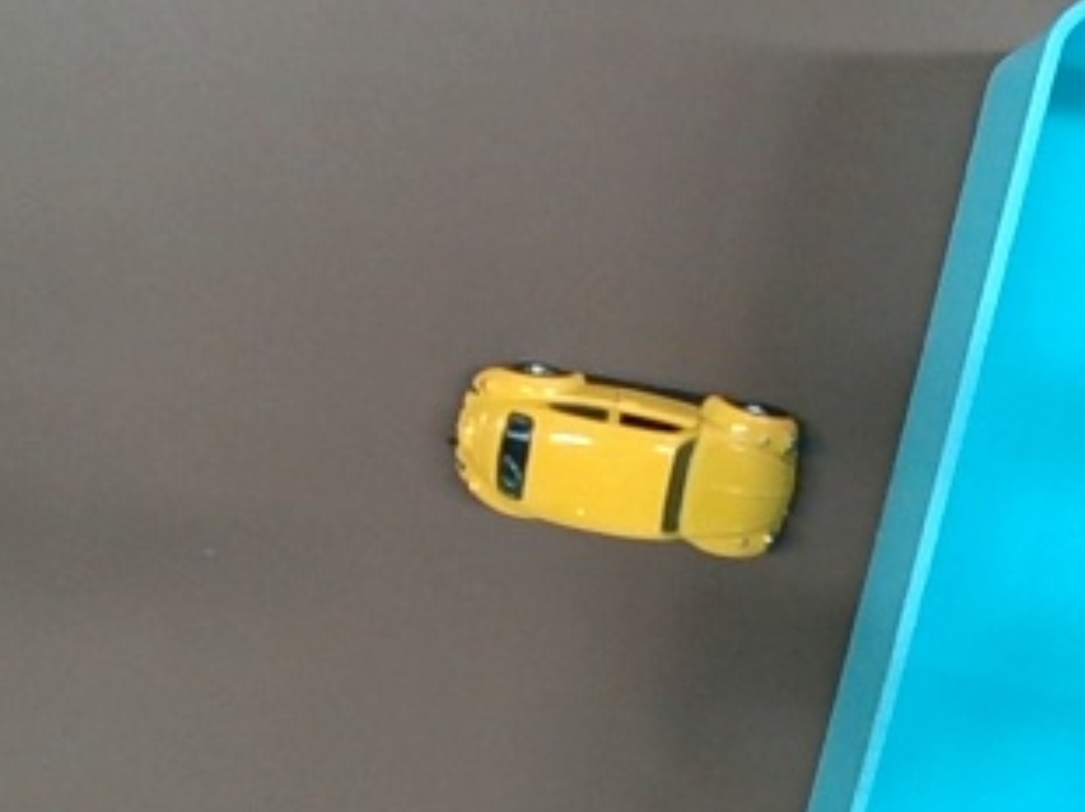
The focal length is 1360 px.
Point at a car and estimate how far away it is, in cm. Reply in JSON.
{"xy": [561, 446], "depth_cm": 40.3}
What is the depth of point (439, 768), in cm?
46.0
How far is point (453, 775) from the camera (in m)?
0.461
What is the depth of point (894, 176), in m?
0.413
